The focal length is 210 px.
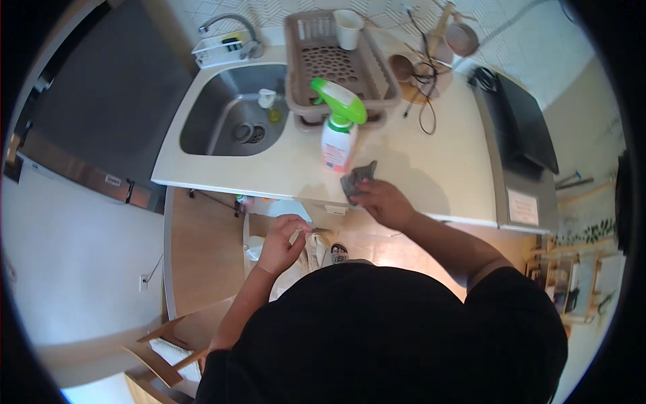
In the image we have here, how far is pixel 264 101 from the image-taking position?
2.174 ft

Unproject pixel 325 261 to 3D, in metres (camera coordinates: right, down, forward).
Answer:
(0.051, 0.370, 1.258)

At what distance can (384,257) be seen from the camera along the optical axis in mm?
1270

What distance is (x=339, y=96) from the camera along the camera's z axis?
0.272m

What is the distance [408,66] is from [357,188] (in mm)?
428

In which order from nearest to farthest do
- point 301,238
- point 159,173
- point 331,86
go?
point 331,86, point 301,238, point 159,173

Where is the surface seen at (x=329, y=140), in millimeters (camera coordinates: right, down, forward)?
(23, -112, 363)

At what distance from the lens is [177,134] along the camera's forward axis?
557mm

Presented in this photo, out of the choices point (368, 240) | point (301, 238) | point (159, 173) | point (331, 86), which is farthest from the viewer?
point (368, 240)

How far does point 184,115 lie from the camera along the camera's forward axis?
0.569 m

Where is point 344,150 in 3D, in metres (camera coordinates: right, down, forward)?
(0.050, -0.096, 0.372)

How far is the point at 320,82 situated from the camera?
0.279 metres

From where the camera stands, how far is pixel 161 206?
61.8 cm

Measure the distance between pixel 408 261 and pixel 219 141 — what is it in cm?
131.8

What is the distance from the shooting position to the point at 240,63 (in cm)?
60.2

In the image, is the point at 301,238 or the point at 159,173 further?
the point at 159,173

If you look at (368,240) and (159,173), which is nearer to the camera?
(159,173)

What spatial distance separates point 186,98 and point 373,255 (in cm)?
130.5

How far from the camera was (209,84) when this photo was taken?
0.610 m

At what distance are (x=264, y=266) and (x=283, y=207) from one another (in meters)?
0.873

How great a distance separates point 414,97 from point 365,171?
0.299 metres

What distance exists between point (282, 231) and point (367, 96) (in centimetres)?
40.7

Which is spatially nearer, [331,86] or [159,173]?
[331,86]
